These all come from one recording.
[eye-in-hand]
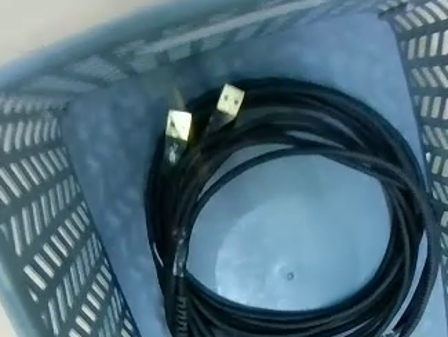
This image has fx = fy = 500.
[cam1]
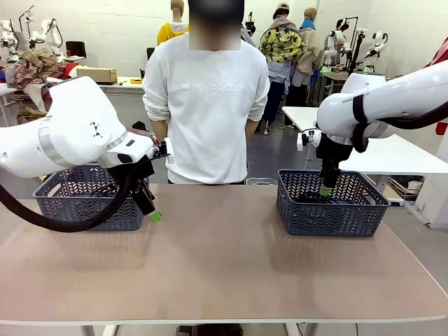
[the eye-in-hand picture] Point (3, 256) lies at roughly 15.8 cm from the camera.
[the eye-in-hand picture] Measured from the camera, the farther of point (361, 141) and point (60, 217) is point (361, 141).
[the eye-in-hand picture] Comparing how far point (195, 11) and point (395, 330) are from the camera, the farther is point (395, 330).
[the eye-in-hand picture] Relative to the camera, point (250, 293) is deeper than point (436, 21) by 7.0 cm.
